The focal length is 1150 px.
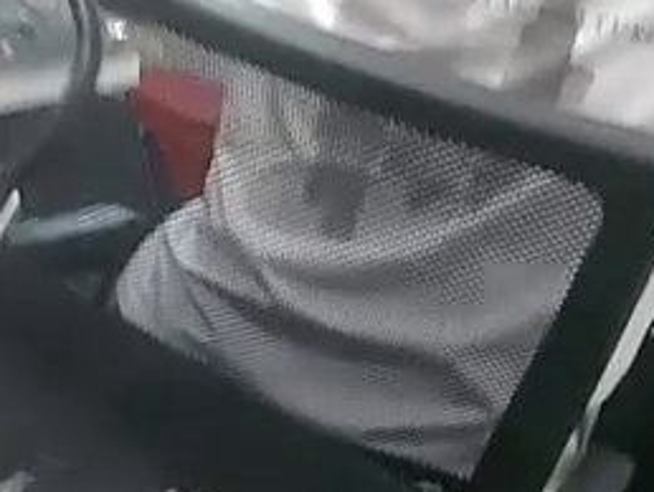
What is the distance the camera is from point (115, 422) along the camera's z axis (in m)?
0.493

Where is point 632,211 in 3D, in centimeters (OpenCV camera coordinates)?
(16.5, -1.7, 66.0)

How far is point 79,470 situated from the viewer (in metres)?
0.454

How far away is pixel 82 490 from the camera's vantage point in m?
0.442

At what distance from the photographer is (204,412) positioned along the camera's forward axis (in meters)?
0.523

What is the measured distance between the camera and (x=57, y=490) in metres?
0.437

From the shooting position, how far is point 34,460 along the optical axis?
45.0cm

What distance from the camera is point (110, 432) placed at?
48.4cm

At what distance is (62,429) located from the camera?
1.558 feet

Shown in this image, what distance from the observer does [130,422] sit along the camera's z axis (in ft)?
1.631
